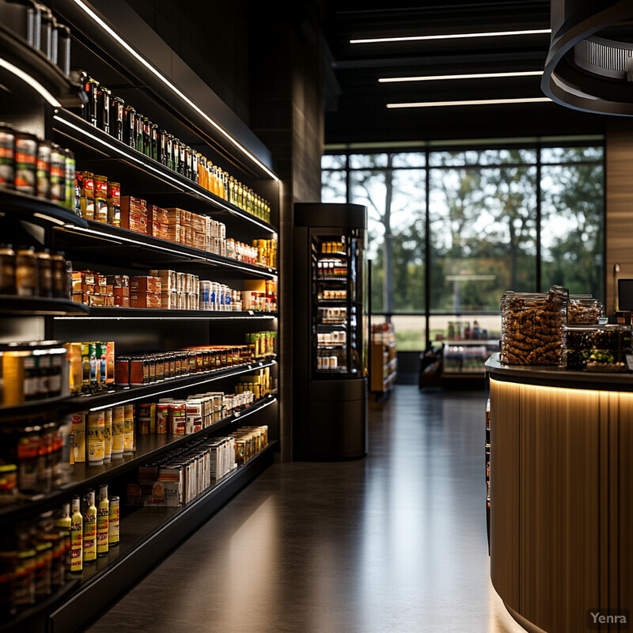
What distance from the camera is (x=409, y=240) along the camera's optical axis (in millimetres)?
16453

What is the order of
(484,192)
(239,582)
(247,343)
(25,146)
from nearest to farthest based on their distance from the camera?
1. (25,146)
2. (239,582)
3. (247,343)
4. (484,192)

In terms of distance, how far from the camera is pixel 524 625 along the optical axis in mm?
3291

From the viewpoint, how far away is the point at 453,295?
53.5 feet

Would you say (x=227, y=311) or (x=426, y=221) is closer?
(x=227, y=311)

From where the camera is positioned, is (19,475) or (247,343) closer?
(19,475)

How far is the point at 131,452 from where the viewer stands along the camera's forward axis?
167 inches

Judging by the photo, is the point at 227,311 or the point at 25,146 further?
the point at 227,311

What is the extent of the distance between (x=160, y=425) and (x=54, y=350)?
220 cm

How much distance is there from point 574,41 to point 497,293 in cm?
1293

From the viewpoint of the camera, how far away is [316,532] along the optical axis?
5.02 metres

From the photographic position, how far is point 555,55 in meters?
3.75

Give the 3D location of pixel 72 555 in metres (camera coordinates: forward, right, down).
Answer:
(3.42, -1.10, 1.08)

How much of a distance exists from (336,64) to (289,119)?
3571 millimetres

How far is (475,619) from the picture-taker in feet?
11.6

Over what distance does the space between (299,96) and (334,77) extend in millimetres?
3818

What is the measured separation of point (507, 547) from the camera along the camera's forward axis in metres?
3.40

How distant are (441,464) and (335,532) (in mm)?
2630

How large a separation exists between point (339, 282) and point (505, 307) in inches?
158

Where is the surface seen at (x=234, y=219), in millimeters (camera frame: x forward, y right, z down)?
(6746, -730, -864)

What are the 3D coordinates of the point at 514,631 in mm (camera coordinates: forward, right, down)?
(3383, 886, 1406)

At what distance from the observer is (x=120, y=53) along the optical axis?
3863 millimetres

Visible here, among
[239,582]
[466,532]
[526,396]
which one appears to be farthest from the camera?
[466,532]
